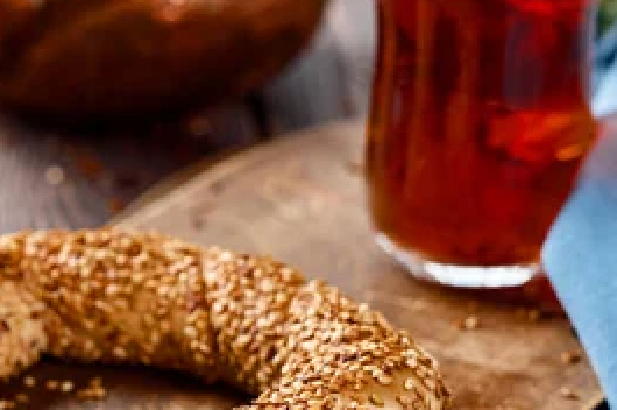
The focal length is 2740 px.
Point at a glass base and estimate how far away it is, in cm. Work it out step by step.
Position in the image: (459, 271)
Edge pixels: (380, 248), (541, 276)
Apparent span = sqrt((541 - 380)^2 + (276 - 248)^2) = 163 px
Physical span ≈ 3.7 cm
Depth = focal length * physical span / apparent span = 2740 * 3.7 / 163 = 62.2 cm
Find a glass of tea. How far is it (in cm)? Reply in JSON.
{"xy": [480, 52], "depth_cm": 60.6}
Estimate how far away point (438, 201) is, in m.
0.62
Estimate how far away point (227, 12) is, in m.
0.70
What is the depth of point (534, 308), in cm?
62.3
